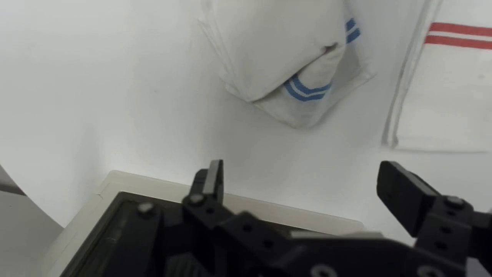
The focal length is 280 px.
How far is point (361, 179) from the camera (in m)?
0.472
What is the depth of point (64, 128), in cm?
47.6
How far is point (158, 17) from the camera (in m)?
0.378
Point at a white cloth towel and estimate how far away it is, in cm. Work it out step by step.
Location: (293, 53)
Opposite edges: (222, 63), (369, 63)
Apparent span = 369 - 222 = 147 px
Real span ~ 19.8 cm
Distance from the camera = focal length * real span / apparent span = 280 * 19.8 / 147 = 37.7 cm
